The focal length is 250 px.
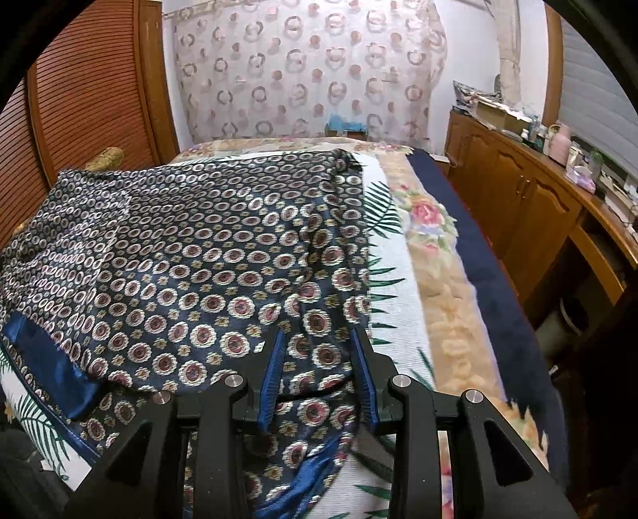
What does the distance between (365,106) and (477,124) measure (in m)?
0.92

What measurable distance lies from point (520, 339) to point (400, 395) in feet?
2.22

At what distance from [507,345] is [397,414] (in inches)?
25.08

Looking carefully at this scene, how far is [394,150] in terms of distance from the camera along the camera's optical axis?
128.6 centimetres

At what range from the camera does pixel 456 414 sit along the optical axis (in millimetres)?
63

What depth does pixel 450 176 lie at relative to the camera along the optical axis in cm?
178.3

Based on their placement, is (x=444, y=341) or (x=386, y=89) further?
(x=386, y=89)

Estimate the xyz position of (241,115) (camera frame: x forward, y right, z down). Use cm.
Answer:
(180.3, -67.6, -140.4)

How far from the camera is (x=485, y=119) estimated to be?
113.2 centimetres

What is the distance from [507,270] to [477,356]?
3.200ft

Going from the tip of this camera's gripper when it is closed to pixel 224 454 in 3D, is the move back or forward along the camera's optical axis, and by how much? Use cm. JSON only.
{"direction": "back", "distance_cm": 8.3}

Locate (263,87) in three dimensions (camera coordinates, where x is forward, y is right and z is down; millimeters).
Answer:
(1618, -458, -1560)

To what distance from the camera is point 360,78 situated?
1.52m

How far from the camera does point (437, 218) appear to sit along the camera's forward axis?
815 millimetres

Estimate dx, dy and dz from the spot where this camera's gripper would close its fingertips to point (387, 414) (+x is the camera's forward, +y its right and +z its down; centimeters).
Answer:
(-6.4, 2.0, 0.7)

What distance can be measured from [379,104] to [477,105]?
0.82 m

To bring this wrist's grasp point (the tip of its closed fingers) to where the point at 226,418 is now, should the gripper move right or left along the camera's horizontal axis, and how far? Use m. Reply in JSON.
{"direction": "left", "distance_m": 0.027}

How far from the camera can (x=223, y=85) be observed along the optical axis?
5.210ft

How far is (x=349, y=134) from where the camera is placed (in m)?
1.70

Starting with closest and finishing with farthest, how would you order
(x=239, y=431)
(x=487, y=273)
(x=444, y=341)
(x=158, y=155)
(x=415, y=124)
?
(x=239, y=431) → (x=444, y=341) → (x=487, y=273) → (x=158, y=155) → (x=415, y=124)

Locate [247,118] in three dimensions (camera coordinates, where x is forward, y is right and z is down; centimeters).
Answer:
(182.5, -62.1, -137.2)

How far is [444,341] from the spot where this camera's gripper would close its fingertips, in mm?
496

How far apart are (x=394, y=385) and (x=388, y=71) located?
2.20 metres

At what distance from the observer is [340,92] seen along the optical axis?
1.63 metres

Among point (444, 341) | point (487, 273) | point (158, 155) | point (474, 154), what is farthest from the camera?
point (474, 154)

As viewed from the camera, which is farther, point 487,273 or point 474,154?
point 474,154

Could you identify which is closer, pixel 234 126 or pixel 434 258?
pixel 434 258
